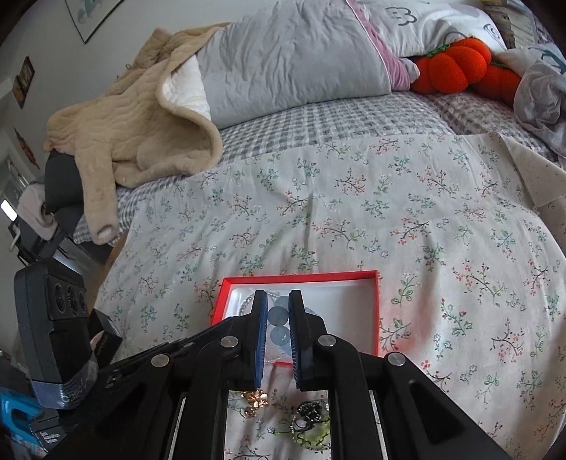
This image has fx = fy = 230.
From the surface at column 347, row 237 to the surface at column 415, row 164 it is 8.0 inches.
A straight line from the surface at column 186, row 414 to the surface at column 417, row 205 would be 14.9 inches long.
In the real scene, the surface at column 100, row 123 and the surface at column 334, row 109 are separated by 42.5 inches, point to point.
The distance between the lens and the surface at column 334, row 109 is 22.6 inches.
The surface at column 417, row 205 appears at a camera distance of 12.5 inches.
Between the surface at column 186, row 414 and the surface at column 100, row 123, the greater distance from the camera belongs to the surface at column 100, row 123.
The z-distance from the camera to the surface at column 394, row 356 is 2.6 inches.
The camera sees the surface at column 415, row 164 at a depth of 13.8 inches.
